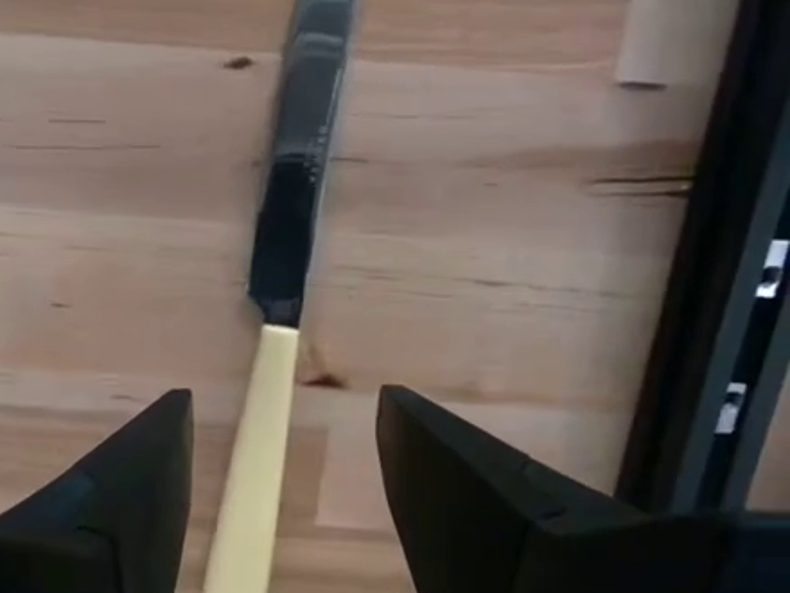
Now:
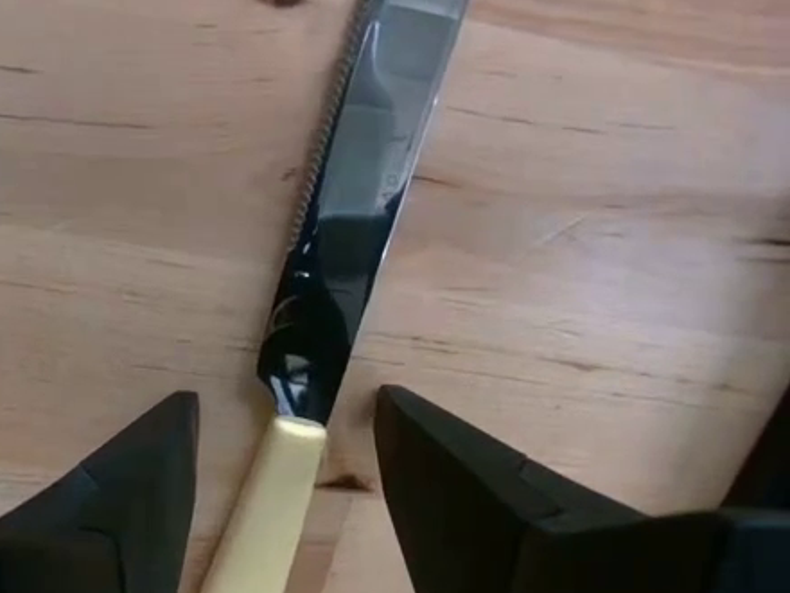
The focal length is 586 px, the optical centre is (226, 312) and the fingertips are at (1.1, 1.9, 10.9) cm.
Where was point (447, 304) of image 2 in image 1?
[378, 243]
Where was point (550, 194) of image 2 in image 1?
[435, 161]
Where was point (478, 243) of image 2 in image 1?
[391, 199]
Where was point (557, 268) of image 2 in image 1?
[454, 212]
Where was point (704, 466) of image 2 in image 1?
[615, 358]
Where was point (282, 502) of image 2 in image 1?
[270, 407]
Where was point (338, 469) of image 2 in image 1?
[318, 369]
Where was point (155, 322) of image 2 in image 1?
[180, 268]
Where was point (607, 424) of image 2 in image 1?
[522, 327]
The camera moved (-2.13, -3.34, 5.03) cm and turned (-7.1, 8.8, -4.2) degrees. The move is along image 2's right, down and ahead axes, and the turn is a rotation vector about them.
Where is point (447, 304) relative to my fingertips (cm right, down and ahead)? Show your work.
Match in image 1: (378, 243)
Lens distortion: small
With the camera's turn undone = (378, 243) rotated by (7.1, -8.8, 4.2) degrees = (294, 179)
Parallax in x = 294 − 447 = -153 px
Pixels from centre = 294 − 226 = 68 px
Depth = (focal length × move right − pixels from centre × move ahead) ÷ parallax = (586 × (-2.13) − 68 × 5.03) ÷ (-153) = (-1248.18 − 342.04) ÷ (-153) = -1590.22 ÷ (-153) = 10.4 cm
Right of the camera = (x − centre x) × depth ÷ focal length = (447 − 226) × 10.4 ÷ 586 = 3.9 cm
Down from the camera = (y − centre y) × depth ÷ focal length = (304 − 312) × 10.4 ÷ 586 = -0.1 cm
Offset = (right, down, depth) − fingertips = (3.9, -0.1, 10.4) − (1.1, 1.9, 10.9) = (2.8, -2.0, -0.5) cm
Would the fingertips close on that exact spot? no
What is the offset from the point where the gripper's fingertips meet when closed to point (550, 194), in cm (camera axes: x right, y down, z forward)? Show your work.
Match in image 1: (435, 161)
Lens distortion: small
With the camera's turn undone = (435, 161) rotated by (7.1, -8.8, 4.2) degrees = (357, 102)
Parallax in x = 357 − 550 = -193 px
Pixels from centre = 357 − 226 = 131 px
Depth = (focal length × move right − pixels from centre × move ahead) ÷ parallax = (586 × (-2.13) − 131 × 5.03) ÷ (-193) = (-1248.18 − 658.93) ÷ (-193) = -1907.11 ÷ (-193) = 9.9 cm
Right of the camera = (x − centre x) × depth ÷ focal length = (550 − 226) × 9.9 ÷ 586 = 5.5 cm
Down from the camera = (y − centre y) × depth ÷ focal length = (194 − 312) × 9.9 ÷ 586 = -2.0 cm
Offset = (right, down, depth) − fingertips = (5.5, -2.0, 9.9) − (1.1, 1.9, 10.9) = (4.4, -3.9, -1.0) cm
Would the fingertips close on that exact spot? no
